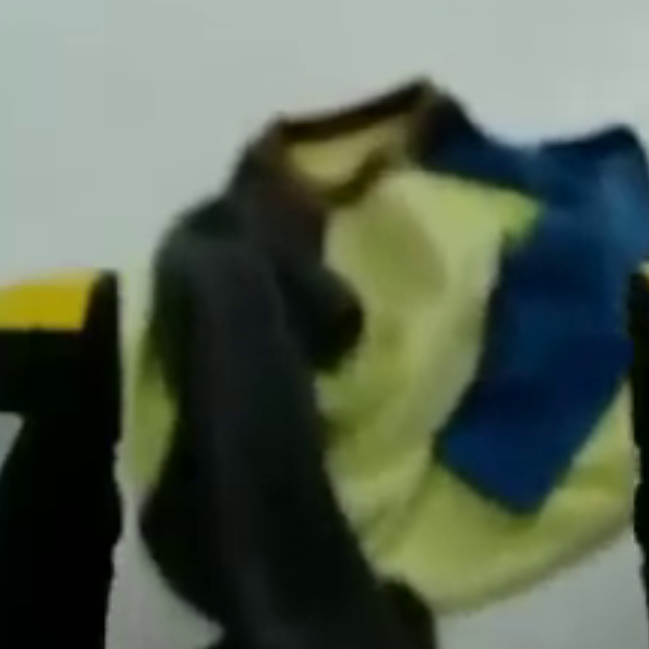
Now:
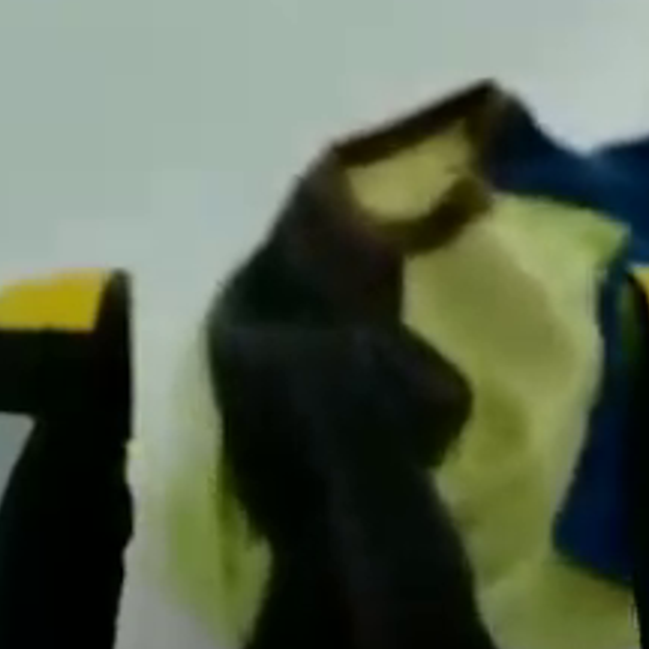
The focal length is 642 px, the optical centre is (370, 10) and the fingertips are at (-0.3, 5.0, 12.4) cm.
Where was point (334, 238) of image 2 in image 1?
[270, 191]
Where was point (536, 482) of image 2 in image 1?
[413, 393]
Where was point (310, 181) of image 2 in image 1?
[256, 149]
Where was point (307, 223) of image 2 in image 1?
[251, 181]
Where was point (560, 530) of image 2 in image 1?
[440, 445]
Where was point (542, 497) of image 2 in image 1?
[419, 409]
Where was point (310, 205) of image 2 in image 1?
[255, 168]
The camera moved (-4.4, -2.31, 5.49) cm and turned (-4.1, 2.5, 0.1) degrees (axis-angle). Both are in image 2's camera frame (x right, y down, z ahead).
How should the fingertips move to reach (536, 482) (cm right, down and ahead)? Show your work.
Same point in image 1: (413, 393)
Lens distortion: too large to triangulate
Depth ≈ 15.1 cm
Right of the camera ≈ 5.1 cm
Down from the camera ≈ 14.4 cm
From the fingertips = (right, down, depth) − fingertips = (5.1, 14.4, 15.1) − (-0.3, 5.0, 12.4) = (5.4, 9.4, 2.7) cm
Between the fingers? no
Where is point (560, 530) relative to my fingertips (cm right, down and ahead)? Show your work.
Same point in image 1: (440, 445)
Lens distortion: too large to triangulate
Depth ≈ 15.8 cm
Right of the camera ≈ 6.5 cm
Down from the camera ≈ 17.8 cm
From the fingertips = (right, down, depth) − fingertips = (6.5, 17.8, 15.8) − (-0.3, 5.0, 12.4) = (6.8, 12.8, 3.4) cm
Between the fingers? no
